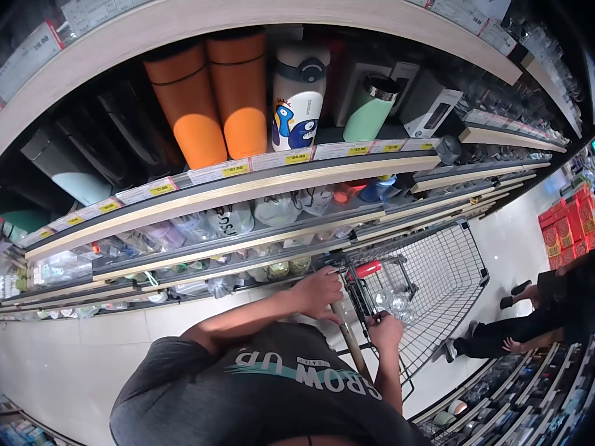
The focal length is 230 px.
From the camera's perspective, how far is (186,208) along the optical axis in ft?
1.08

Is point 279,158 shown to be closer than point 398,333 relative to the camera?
Yes

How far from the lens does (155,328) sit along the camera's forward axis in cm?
127.5

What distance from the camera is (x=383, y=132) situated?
48.4cm

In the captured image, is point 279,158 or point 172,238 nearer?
point 279,158

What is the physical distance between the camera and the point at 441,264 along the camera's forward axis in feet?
3.58

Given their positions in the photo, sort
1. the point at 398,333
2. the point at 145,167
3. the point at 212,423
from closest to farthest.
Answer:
the point at 212,423, the point at 145,167, the point at 398,333

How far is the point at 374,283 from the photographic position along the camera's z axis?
106.7 centimetres

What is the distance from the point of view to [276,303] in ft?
1.54

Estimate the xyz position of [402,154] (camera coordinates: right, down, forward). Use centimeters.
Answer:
(20.7, -13.5, 40.2)

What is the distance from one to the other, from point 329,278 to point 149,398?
44.9 cm

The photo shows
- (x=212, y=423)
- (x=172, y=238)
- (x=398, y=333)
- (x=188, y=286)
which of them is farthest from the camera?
(x=188, y=286)

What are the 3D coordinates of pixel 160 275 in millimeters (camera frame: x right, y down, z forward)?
(-602, 228, 863)

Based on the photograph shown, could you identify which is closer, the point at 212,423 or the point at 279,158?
the point at 212,423

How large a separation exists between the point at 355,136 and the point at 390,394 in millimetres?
540

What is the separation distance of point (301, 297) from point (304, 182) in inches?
10.08

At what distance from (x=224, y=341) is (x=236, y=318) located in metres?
0.07

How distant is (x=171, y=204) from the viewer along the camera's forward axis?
1.029 ft

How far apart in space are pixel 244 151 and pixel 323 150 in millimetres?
120

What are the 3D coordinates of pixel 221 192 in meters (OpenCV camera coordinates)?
(-0.115, -0.048, 0.333)

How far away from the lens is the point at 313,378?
0.26 m

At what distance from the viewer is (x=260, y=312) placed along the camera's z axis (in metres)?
0.45

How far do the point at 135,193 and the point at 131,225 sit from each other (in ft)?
0.23
